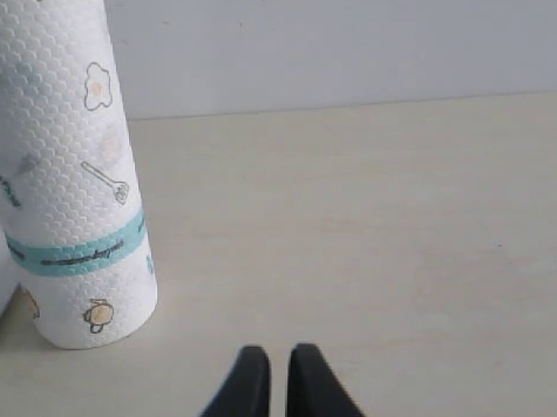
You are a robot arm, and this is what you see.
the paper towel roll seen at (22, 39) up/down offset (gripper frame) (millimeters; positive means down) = -61
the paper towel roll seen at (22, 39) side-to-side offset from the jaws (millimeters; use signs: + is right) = -118
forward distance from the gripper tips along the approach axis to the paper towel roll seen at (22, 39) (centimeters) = 18
